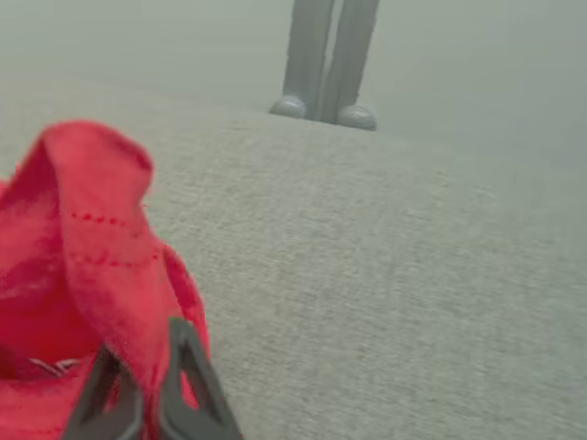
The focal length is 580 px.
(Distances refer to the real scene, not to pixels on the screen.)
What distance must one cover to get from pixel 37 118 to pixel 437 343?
23.6 cm

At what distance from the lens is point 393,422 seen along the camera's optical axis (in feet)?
0.593

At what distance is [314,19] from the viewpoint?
614 mm

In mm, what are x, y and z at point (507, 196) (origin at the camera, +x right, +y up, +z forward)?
(93, 9, 301)

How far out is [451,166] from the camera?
1.064ft

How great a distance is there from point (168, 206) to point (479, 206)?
138 millimetres

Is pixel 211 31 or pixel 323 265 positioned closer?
pixel 323 265

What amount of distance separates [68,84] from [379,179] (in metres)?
0.202

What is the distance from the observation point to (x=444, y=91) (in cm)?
62.7

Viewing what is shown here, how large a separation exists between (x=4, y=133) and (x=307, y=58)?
39.7cm

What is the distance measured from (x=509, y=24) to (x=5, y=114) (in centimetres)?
44.2

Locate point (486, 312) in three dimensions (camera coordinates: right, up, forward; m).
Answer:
(0.066, -0.033, 0.226)

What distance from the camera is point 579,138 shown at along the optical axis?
62.2 cm

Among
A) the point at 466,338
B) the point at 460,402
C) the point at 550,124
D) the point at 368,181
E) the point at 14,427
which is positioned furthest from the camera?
the point at 550,124

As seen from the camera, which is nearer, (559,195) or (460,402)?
(460,402)

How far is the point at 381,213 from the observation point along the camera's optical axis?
0.273m

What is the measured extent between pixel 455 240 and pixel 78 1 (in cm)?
55.4

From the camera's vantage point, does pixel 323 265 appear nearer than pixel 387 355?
No

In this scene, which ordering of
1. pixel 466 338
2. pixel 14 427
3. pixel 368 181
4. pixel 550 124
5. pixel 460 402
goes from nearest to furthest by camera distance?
pixel 14 427 < pixel 460 402 < pixel 466 338 < pixel 368 181 < pixel 550 124

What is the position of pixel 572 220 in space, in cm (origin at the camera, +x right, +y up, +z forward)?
(11.6, -0.2, 29.1)

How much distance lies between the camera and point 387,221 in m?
0.267

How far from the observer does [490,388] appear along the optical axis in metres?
0.198

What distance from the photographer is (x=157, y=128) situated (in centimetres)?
31.8
